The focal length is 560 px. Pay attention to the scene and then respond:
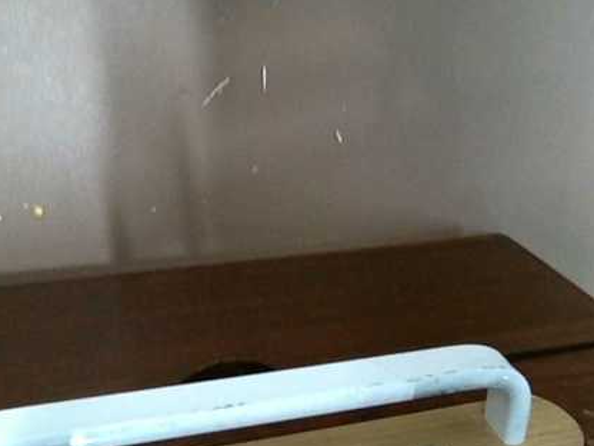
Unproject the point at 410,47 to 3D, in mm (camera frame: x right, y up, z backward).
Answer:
(55, 84, -274)

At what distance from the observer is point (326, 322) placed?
0.232 meters

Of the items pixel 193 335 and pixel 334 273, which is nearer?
pixel 193 335

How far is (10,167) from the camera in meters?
0.251

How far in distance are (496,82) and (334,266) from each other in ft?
0.414

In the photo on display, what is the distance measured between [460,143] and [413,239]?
58mm

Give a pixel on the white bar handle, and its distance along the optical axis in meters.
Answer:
(224, 406), 0.139 meters

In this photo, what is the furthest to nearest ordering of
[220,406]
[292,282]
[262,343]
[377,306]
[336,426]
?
[292,282] > [377,306] > [262,343] > [336,426] > [220,406]

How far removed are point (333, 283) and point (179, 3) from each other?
0.143m

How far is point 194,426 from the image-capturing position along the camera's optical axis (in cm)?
13.7

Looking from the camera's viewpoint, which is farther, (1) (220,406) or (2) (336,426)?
(2) (336,426)

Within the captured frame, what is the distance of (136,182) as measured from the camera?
10.52 inches

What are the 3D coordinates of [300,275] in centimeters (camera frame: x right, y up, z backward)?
(0.2, -2.6, -27.3)

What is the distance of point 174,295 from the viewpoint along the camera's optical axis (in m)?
0.253

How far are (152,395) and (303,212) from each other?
0.164m

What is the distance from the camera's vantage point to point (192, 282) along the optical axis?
26.6cm

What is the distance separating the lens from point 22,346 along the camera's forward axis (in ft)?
0.705

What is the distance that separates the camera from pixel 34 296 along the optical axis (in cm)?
25.4
